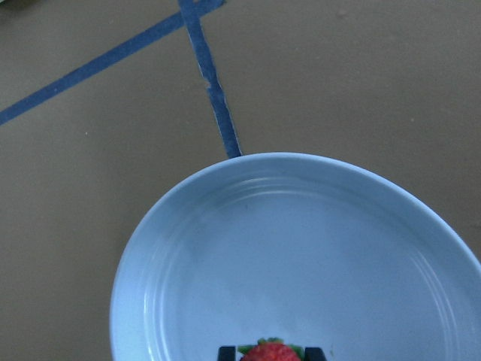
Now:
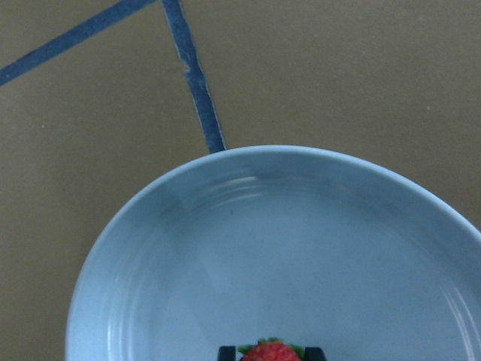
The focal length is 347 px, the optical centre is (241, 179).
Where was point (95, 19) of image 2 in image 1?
[130, 42]
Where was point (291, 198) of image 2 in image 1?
[295, 196]
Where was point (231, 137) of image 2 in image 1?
[245, 143]
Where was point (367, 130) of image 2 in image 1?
[360, 138]
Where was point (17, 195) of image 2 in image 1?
[65, 191]
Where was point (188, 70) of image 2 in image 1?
[209, 86]
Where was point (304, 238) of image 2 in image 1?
[307, 229]
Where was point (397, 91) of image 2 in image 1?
[386, 105]
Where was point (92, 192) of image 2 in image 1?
[128, 190]
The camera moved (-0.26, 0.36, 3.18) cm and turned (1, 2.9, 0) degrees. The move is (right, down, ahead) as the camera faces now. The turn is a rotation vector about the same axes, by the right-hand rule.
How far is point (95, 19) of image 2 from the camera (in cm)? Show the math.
Same point in image 1: (130, 42)
Lens distortion: small
Corrected for the turn = (130, 42) rotated by (-1, -2.9, 0) degrees = (111, 47)
Parallax in y = 47 - 19 = 28 px
Pixels from centre = 47 - 179 = -132 px
Depth = (focal length * move down - pixels from centre * move ahead) / parallax = (347 * 0.36 - (-132) * 3.18) / 28 = (124.92 - (-419.76)) / 28 = 544.68 / 28 = 19.5 cm
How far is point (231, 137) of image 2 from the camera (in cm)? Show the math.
Same point in image 1: (245, 143)
Lens distortion: small
Corrected for the turn = (245, 143) rotated by (-1, -2.9, 0) degrees = (227, 149)
Parallax in y = 149 - 137 = 12 px
Pixels from centre = 149 - 179 = -30 px
Depth = (focal length * move down - pixels from centre * move ahead) / parallax = (347 * 0.36 - (-30) * 3.18) / 12 = (124.92 - (-95.4)) / 12 = 220.32 / 12 = 18.4 cm
